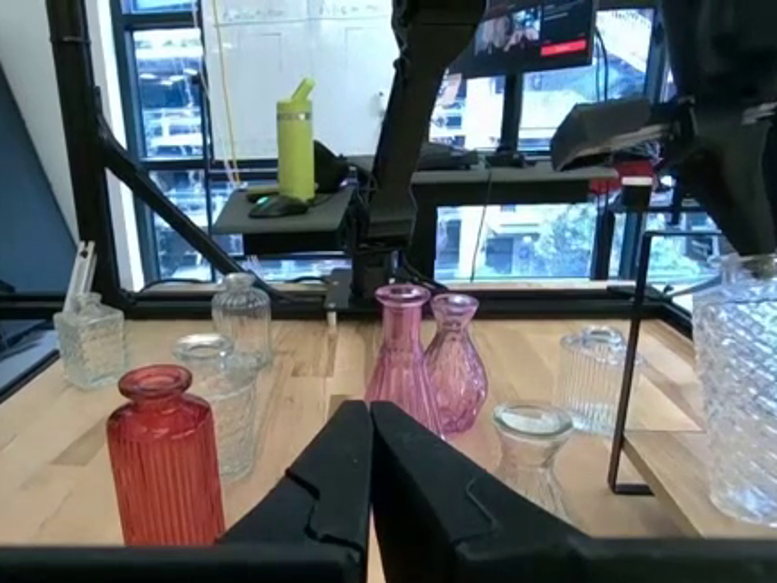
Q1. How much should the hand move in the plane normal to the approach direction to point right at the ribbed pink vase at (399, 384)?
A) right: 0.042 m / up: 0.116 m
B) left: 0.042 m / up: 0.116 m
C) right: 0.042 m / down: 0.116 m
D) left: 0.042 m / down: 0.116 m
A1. C

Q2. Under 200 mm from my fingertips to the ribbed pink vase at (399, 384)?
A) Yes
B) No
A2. B

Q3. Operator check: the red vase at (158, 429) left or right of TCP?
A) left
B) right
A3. A

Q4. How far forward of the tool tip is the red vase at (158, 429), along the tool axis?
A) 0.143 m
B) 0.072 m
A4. A

